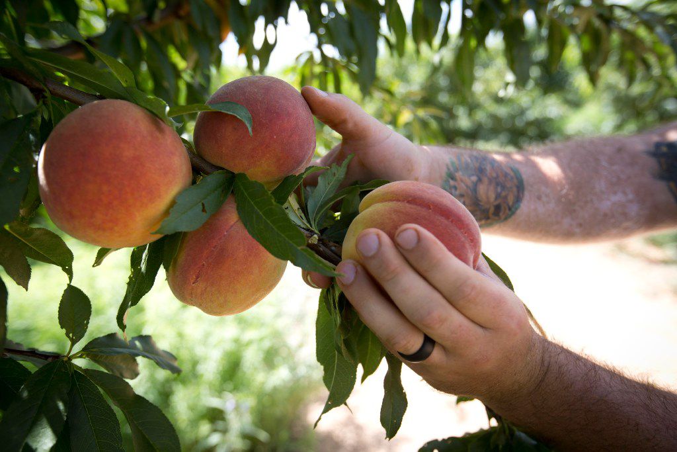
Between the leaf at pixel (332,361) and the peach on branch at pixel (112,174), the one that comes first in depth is the peach on branch.
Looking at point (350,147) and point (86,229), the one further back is point (350,147).
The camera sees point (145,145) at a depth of 288 millimeters.
